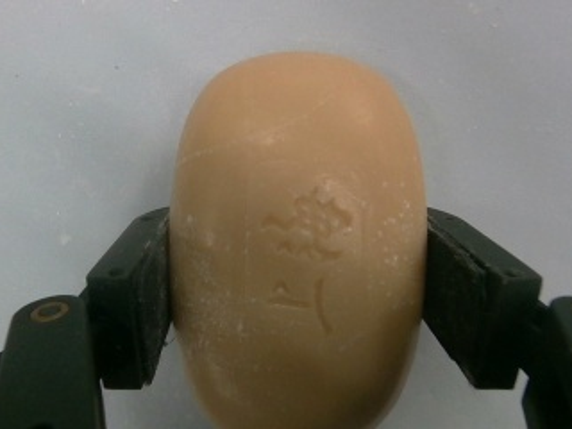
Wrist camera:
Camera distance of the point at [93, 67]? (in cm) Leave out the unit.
9.7
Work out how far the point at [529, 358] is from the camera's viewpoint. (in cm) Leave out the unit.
6.9
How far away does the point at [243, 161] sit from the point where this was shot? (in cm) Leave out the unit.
6.9
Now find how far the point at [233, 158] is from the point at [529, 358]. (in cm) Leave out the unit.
6.2
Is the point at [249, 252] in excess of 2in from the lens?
yes
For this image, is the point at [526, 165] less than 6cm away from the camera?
no
